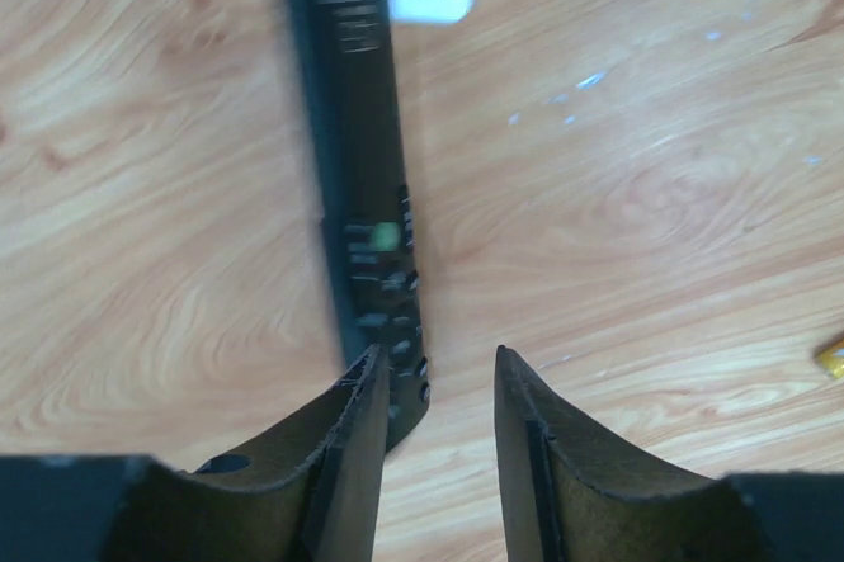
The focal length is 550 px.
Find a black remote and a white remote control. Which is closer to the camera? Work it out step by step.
Black remote: at (340, 20), depth ≈ 12.4 cm
White remote control: at (415, 6), depth ≈ 15.0 cm
Compare the depths: 12.4 < 15.0
Closer to the camera: black remote
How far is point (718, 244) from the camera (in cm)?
19.3
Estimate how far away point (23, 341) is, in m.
0.220
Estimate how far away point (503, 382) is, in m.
0.119
